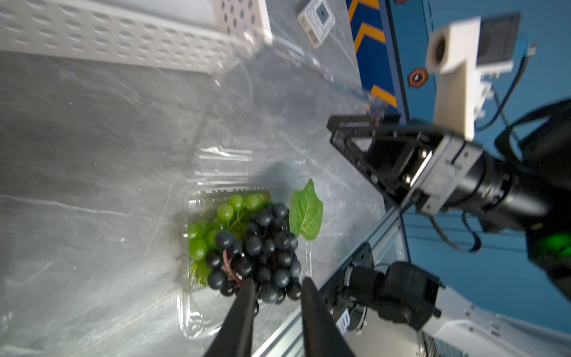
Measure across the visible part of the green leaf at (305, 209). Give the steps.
True size ≈ 6.9 cm
Edge pixels: (304, 237), (307, 183)
Size in pixels = √((307 - 304)² + (237 - 183)²) = 54 px
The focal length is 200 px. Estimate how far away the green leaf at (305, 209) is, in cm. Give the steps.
Distance = focal length · true size / size in pixels = 200 · 6.9 / 54 = 25.6 cm
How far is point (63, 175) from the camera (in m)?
0.166
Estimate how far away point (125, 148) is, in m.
0.194
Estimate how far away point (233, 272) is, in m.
0.200
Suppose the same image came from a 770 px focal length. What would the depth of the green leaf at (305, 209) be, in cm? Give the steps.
Distance = focal length · true size / size in pixels = 770 · 6.9 / 54 = 98.4 cm
